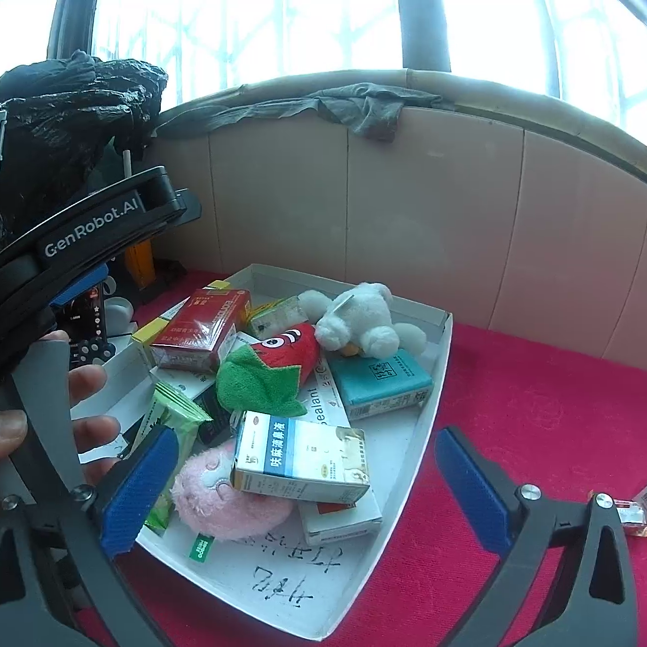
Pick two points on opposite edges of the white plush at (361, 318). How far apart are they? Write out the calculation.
Real span ≈ 5.6 cm
Opposite edges: (358, 284), (366, 356)
Span in the image = √((366 - 358)² + (356 - 284)²) = 72 px
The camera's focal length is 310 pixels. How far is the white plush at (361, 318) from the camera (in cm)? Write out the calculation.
Distance from the camera = focal length × real span / span in the image = 310 × 5.6 / 72 = 24.1 cm
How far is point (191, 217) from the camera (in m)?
0.14
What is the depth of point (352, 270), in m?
0.38
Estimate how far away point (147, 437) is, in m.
0.10
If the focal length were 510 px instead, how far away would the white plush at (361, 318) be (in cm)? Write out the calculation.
Distance from the camera = focal length × real span / span in the image = 510 × 5.6 / 72 = 39.7 cm
